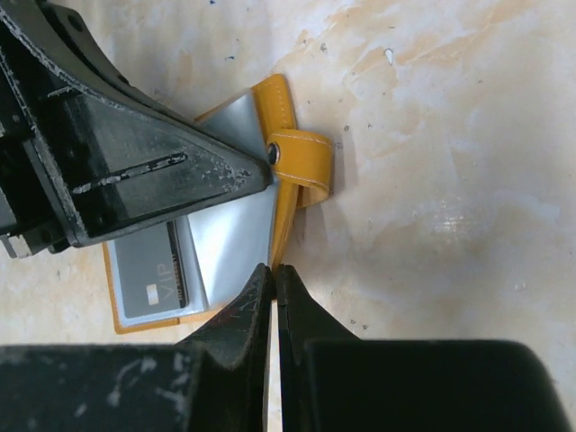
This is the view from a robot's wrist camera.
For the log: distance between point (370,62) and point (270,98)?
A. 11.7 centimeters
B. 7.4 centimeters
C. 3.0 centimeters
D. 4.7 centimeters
D.
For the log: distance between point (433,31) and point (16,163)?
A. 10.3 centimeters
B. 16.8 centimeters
B.
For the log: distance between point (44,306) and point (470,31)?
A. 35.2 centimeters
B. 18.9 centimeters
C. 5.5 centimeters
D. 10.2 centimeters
A.
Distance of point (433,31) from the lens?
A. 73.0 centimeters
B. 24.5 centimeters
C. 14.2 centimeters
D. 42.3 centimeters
C.
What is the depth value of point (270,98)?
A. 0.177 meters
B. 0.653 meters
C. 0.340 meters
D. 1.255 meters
A.
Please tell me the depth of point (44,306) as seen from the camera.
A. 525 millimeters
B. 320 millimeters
B.
